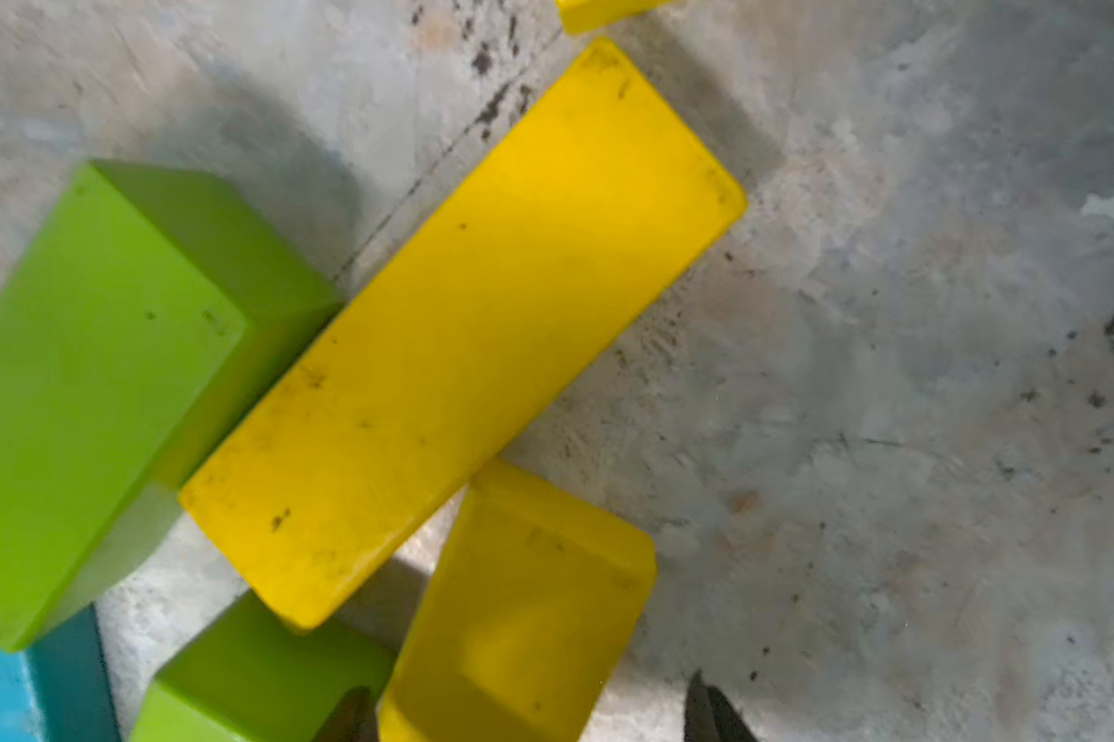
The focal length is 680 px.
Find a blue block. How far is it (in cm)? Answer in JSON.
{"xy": [9, 731], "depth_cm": 11.5}
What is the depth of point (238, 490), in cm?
10.3
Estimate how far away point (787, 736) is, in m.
0.113
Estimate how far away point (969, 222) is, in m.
0.100
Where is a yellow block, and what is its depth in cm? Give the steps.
Pixel: (597, 199)
Edges: (229, 559), (677, 119)
Apparent size = sqrt((677 - 229)^2 + (559 - 119)^2) = 628 px
Real size: about 8.8 cm
Depth = focal length * real size / apparent size = 680 * 8.8 / 628 = 9.5 cm
